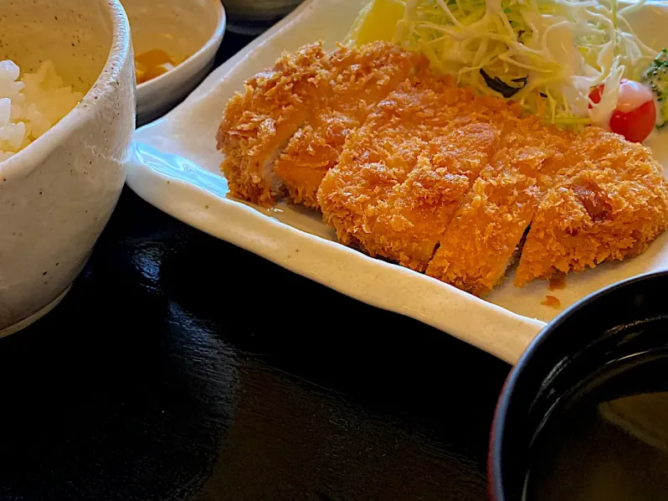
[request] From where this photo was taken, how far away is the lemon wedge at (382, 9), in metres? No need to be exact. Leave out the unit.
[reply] 0.53
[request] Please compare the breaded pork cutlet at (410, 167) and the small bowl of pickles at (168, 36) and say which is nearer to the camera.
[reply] breaded pork cutlet
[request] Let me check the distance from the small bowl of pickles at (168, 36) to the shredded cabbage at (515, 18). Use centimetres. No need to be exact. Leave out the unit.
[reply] 17
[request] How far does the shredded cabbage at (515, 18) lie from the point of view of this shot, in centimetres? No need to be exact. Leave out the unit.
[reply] 50
